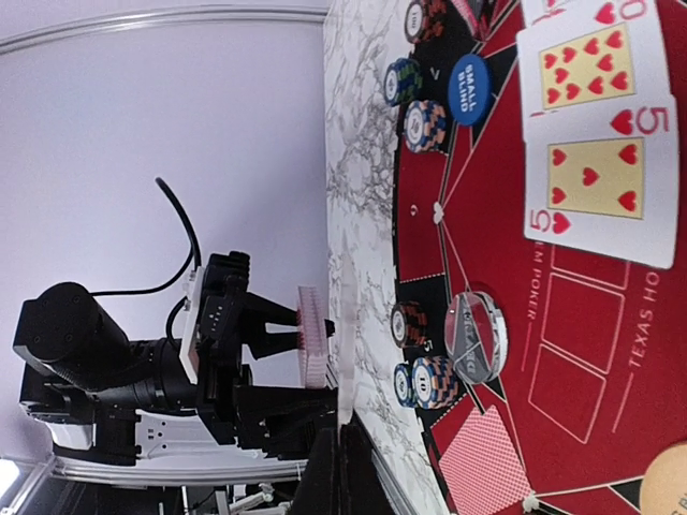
Work out how far the blue small-blind button at pixel column 465, row 84 is from the camera's viewpoint.
a. 78.8 cm b. 151.5 cm c. 21.3 cm d. 41.0 cm
=> c
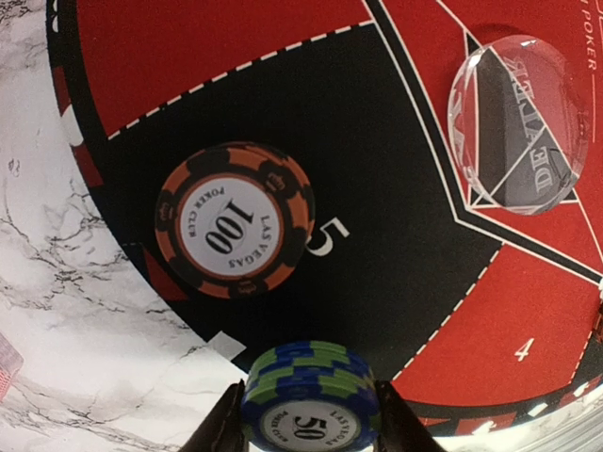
Work out how far the round mat at pixel column 396, row 217 is from the camera's viewpoint.
a. 9.7 cm b. 5.5 cm
=> a
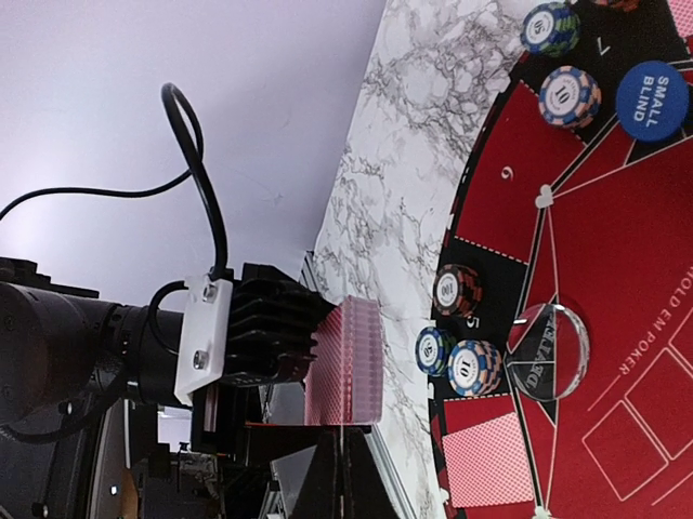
Work out how far pixel column 133, row 279 is from the camera's viewpoint.
a. 70.0 cm b. 39.1 cm c. 21.8 cm
=> a
